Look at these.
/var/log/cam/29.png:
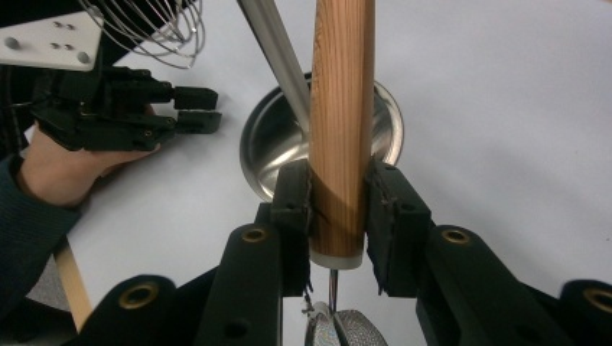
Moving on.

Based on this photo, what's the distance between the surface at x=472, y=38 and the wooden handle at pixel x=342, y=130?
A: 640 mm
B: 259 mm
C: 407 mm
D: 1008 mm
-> B
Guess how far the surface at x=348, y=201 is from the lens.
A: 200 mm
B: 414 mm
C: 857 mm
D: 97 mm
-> D
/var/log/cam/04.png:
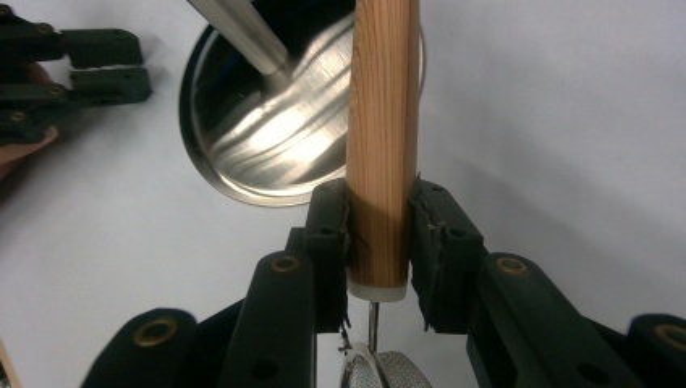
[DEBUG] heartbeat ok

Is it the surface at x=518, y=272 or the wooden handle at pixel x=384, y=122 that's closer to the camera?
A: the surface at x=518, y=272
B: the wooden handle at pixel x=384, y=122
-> A
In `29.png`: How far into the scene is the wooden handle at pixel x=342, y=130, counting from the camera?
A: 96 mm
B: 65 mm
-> A
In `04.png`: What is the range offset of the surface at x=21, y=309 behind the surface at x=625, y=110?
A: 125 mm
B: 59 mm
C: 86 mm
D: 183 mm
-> C
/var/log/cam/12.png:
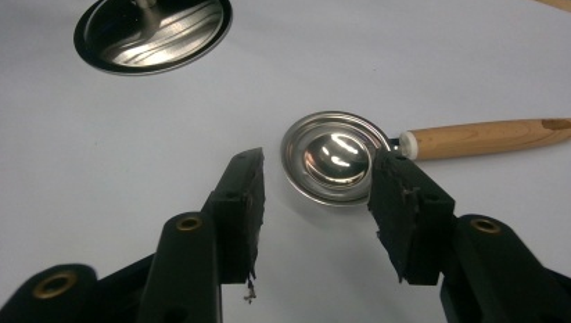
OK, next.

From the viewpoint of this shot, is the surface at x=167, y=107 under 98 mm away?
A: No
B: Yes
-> A
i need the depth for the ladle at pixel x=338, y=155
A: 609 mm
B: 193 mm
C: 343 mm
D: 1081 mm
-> B
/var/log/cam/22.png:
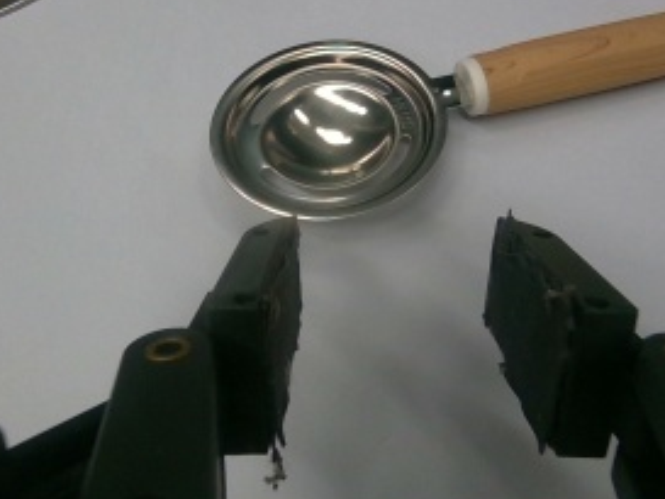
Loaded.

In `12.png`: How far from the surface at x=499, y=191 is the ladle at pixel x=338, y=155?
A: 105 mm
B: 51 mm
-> A
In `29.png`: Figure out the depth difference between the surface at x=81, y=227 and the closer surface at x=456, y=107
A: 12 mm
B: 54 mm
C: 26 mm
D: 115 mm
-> B
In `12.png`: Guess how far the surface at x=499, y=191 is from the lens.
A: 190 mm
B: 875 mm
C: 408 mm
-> A
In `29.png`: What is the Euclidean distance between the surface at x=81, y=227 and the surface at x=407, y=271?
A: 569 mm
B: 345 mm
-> B
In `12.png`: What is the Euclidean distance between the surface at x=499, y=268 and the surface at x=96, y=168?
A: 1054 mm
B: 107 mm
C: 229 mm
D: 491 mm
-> C
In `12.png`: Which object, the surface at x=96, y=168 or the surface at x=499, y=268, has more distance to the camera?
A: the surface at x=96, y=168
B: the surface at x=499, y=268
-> A
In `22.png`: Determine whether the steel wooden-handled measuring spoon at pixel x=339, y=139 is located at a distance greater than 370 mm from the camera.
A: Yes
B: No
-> B
